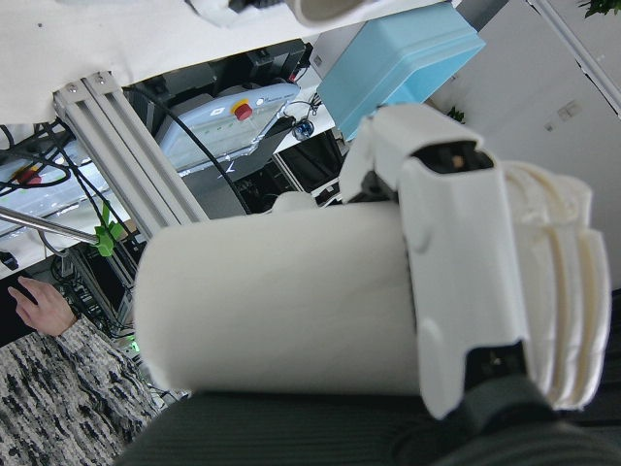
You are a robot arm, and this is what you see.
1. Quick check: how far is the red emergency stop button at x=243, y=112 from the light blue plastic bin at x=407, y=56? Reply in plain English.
Around 278 millimetres, point to point.
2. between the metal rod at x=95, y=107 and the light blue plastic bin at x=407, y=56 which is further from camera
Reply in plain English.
I'd go with the light blue plastic bin.
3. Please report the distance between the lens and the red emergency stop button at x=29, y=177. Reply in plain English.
The camera is 665 millimetres from the red emergency stop button at x=29, y=177.
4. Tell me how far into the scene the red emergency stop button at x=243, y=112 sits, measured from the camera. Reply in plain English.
715 millimetres.
